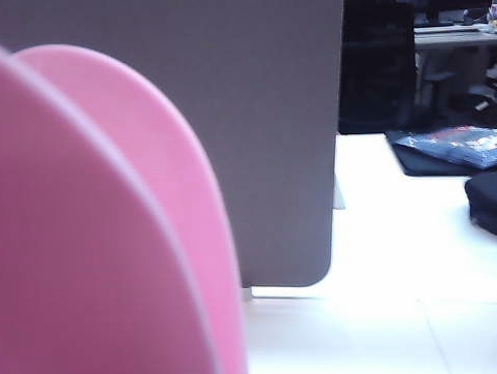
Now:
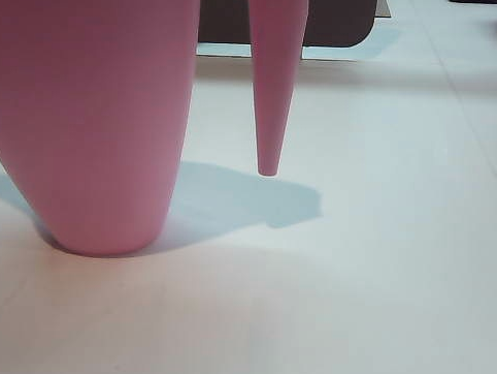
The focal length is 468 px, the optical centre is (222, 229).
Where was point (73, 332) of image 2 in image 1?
out of view
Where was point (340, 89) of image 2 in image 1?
[303, 361]
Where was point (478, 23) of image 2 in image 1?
[444, 213]
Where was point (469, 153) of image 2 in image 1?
out of view
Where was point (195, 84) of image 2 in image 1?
hidden
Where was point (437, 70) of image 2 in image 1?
[415, 312]
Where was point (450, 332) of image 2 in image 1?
out of view
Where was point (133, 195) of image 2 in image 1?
out of view
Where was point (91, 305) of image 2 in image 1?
out of view
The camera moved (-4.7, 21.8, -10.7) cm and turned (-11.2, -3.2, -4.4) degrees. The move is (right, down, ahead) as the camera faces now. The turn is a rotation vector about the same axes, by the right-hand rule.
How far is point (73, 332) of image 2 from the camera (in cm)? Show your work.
Same point in image 1: out of view, so can't triangulate
Estimated depth ≈ 27.5 cm
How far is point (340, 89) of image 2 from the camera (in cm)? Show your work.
Same point in image 1: (303, 361)
Lens distortion: small
Corrected for the turn = (303, 361) rotated by (11.2, 3.2, 4.4) degrees = (320, 274)
Shift in y = 274 - 89 = 185 px
Pixels from centre = 274 - 229 = 45 px
Depth = (focal length × move down - pixels from centre × move ahead) / shift = (468 × 21.8 - 45 × (-10.7)) / 185 = (10202.4 - (-481.5)) / 185 = 10683.9 / 185 = 57.8 cm
